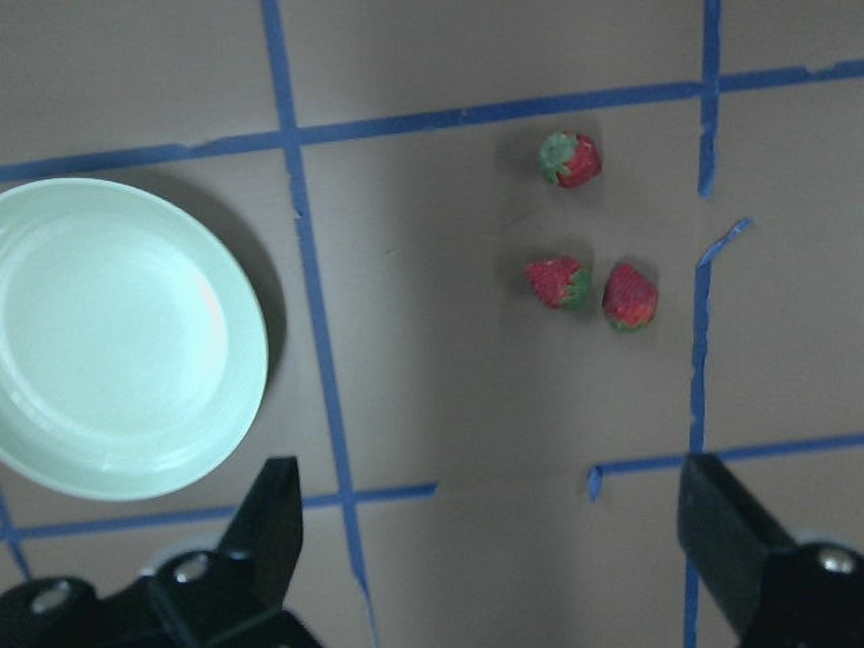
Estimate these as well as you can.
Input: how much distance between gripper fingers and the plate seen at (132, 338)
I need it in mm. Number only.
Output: 305
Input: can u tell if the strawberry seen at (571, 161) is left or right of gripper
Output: right
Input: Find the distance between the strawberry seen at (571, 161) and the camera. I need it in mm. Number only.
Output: 336
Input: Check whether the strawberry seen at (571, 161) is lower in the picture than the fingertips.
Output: no
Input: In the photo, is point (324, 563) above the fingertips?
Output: no
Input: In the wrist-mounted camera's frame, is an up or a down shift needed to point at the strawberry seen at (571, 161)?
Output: up
